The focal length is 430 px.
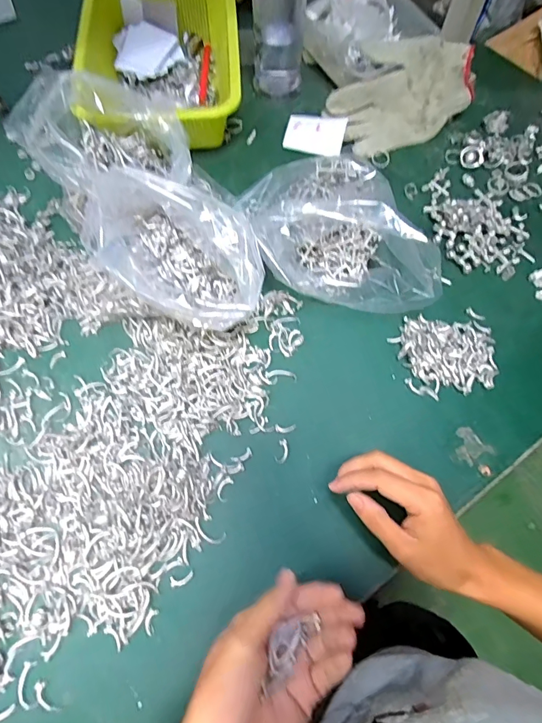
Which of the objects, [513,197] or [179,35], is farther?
[179,35]

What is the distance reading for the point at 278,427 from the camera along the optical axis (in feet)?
1.346

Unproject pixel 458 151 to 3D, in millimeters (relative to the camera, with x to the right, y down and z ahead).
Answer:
(238, -266, 551)

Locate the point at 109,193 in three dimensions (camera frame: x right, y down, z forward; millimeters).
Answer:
(-155, -161, 416)

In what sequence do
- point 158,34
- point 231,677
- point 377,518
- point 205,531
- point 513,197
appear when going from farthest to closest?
point 158,34 > point 513,197 > point 205,531 > point 377,518 > point 231,677

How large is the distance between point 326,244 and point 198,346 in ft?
0.584

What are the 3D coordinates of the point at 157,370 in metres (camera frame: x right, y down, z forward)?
(-0.113, 0.008, 0.430)

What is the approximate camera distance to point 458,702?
0.778ft

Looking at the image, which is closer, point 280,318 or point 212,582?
point 212,582

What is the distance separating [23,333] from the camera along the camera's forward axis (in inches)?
17.45

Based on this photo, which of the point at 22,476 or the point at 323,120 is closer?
the point at 22,476

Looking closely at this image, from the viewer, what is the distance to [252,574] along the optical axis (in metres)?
0.367

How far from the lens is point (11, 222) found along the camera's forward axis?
1.631 feet

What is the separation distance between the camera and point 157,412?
41.3 cm

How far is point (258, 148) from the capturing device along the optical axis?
55.6 centimetres

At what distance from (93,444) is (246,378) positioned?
15.4 centimetres

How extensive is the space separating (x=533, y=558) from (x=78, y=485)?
43.46 inches

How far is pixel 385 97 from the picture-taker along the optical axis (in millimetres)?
566

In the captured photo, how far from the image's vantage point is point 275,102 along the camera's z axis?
602 millimetres

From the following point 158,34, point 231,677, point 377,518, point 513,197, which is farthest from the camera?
point 158,34

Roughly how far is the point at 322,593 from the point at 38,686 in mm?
236

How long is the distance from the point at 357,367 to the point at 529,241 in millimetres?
258

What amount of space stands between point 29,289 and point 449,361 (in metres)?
0.436
